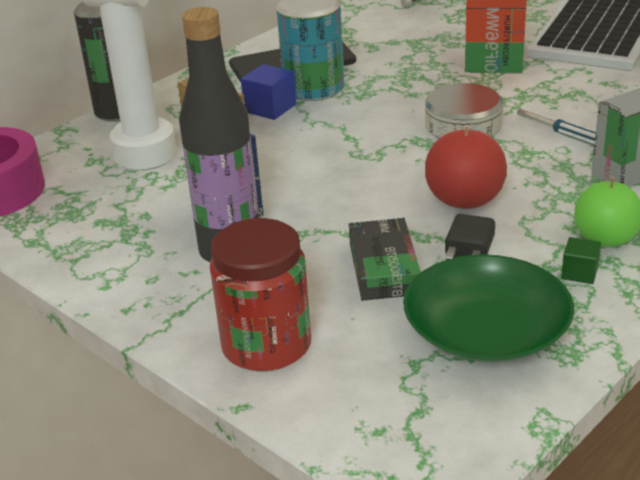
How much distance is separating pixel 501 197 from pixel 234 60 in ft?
1.474

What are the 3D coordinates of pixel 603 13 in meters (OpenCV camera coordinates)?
(0.370, -0.295, 1.341)

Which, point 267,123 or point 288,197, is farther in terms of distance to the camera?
point 267,123

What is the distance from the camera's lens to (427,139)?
112.1 cm

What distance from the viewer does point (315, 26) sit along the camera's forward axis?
3.801 feet

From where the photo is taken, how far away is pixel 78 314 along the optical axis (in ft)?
2.938

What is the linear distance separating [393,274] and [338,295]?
0.054m

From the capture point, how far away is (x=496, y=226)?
97.2 centimetres

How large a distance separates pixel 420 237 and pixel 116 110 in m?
0.425

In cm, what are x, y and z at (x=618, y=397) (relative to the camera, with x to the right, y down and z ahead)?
(23.3, 12.3, 80.3)

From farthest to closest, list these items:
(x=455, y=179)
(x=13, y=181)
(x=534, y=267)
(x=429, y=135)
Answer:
(x=429, y=135), (x=13, y=181), (x=455, y=179), (x=534, y=267)

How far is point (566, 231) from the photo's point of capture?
95.8 centimetres

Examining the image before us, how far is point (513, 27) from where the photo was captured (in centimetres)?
121.2

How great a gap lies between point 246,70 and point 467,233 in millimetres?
465

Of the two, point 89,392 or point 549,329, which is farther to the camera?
point 89,392

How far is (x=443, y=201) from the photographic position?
38.79 inches

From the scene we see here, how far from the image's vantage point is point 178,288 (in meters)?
0.919
